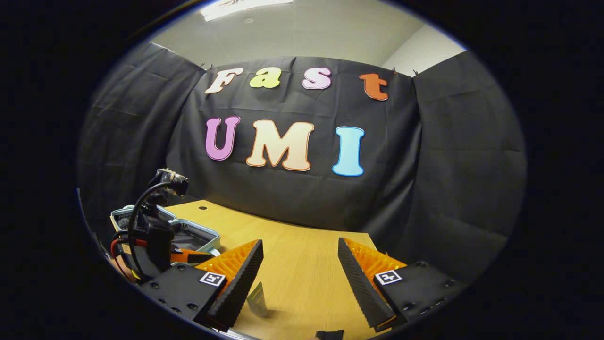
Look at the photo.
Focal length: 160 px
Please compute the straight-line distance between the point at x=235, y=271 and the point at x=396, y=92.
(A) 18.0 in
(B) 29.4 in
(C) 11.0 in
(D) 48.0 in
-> D
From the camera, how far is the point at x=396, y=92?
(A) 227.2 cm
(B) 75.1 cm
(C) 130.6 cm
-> B
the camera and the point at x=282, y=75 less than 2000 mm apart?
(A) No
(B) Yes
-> B
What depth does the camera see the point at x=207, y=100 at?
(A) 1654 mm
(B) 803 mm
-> B
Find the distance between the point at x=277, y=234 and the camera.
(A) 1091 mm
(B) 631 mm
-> B
